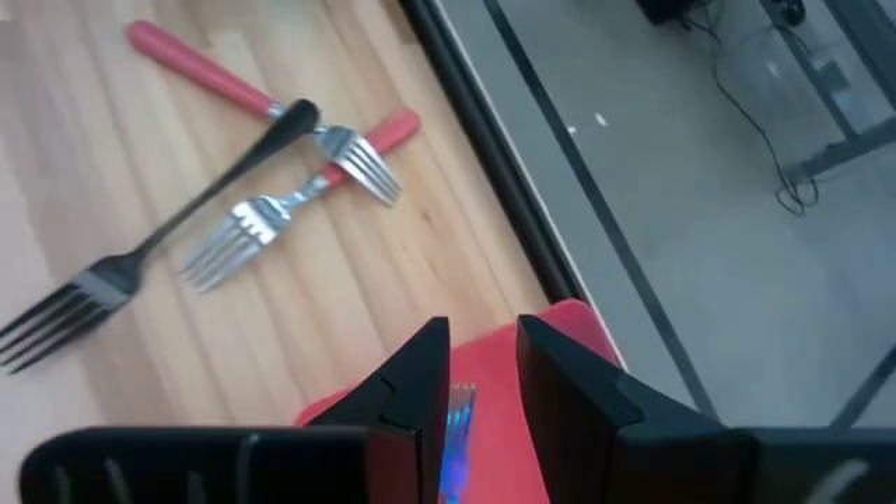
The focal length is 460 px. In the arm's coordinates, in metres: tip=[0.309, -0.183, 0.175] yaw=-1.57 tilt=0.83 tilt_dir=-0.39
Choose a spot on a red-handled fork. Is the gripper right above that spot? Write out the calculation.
Red-handled fork: pixel (343, 144)
Spot straight below the gripper: (341, 395)
Gap right in the image ≈ -0.017 m
Gap up in the image ≈ 0.153 m
Image right, in the arm's axes = (cos(yaw), sin(yaw)) = (cos(-1.57), sin(-1.57)) = (0.001, -1.000)
Image up, in the arm's axes = (-sin(yaw), cos(yaw)) = (1.000, 0.001)
Move = gap right · image right + gap up · image up = -0.017 · (0.001, -1.000) + 0.153 · (1.000, 0.001) = (0.153, 0.017) m
New position = tip + move = (0.309, -0.183) + (0.153, 0.017) = (0.462, -0.166) m
Distance to move = √(0.153² + 0.017²) = 0.154 m
Lined up (within 0.02 m)? 0.154 ≥ 0.02, so no
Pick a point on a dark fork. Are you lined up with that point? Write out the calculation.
Dark fork: pixel (76, 308)
Spot straight below the gripper: (341, 395)
Gap right in the image ≈ -0.137 m
Gap up in the image ≈ 0.035 m
Image right, in the arm's axes = (cos(yaw), sin(yaw)) = (cos(-1.57), sin(-1.57)) = (0.001, -1.000)
Image up, in the arm's axes = (-sin(yaw), cos(yaw)) = (1.000, 0.001)
Move = gap right · image right + gap up · image up = -0.137 · (0.001, -1.000) + 0.035 · (1.000, 0.001) = (0.035, 0.137) m
New position = tip + move = (0.309, -0.183) + (0.035, 0.137) = (0.344, -0.046) m
Distance to move = √(0.035² + 0.137²) = 0.141 m
Lined up (within 0.02 m)? 0.141 ≥ 0.02, so no
